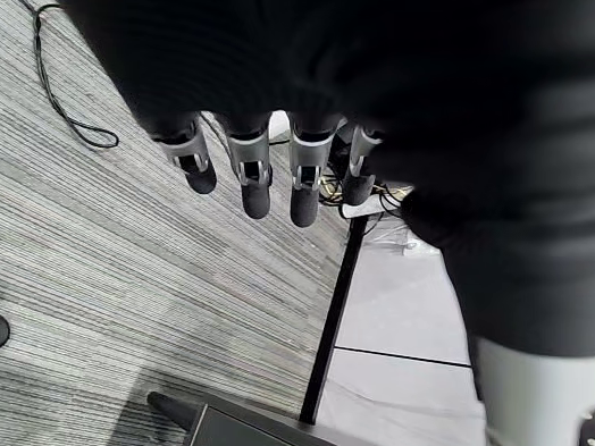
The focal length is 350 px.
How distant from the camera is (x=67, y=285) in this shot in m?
0.563

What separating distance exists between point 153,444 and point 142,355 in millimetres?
175

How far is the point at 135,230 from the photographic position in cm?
64.6

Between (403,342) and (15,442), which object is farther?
(403,342)

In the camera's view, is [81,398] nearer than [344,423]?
Yes

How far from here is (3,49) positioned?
0.539 metres

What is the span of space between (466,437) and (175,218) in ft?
2.238

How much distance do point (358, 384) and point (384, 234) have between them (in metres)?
0.396

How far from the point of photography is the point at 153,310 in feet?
2.148

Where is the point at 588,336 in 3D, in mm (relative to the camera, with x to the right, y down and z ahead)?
(51, 20, 61)

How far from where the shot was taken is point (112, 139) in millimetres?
632

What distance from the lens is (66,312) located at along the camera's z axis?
0.557 m

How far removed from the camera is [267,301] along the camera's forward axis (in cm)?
85.0

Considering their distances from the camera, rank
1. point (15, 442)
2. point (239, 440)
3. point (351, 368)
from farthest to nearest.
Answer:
point (351, 368) → point (15, 442) → point (239, 440)

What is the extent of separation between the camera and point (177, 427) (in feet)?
2.195

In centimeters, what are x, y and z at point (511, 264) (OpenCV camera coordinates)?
(3.6, 0.7, 6.0)

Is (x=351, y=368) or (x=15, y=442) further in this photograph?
(x=351, y=368)

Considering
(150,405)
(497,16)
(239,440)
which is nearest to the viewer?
(497,16)

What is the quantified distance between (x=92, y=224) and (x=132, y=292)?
0.447ft

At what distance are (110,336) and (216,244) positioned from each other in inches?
10.52

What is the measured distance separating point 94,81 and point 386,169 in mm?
693

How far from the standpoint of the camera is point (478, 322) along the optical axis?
0.074 meters

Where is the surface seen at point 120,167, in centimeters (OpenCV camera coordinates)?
(-31.4, -9.7, 63.8)
